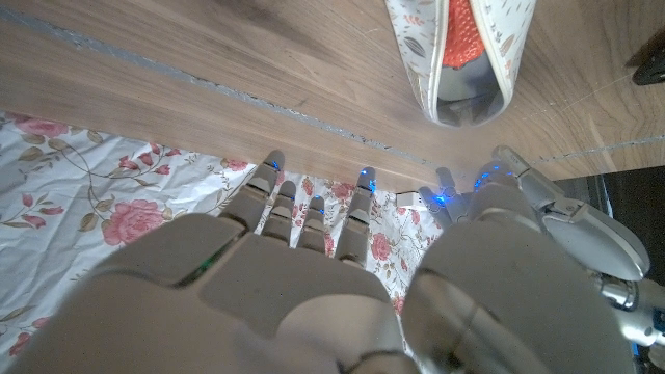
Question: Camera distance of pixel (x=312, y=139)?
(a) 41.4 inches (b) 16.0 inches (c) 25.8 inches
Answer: (b) 16.0 inches

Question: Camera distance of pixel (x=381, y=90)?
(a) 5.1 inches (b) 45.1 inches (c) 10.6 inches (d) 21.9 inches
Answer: (c) 10.6 inches

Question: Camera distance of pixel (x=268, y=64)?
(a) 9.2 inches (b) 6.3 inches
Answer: (a) 9.2 inches

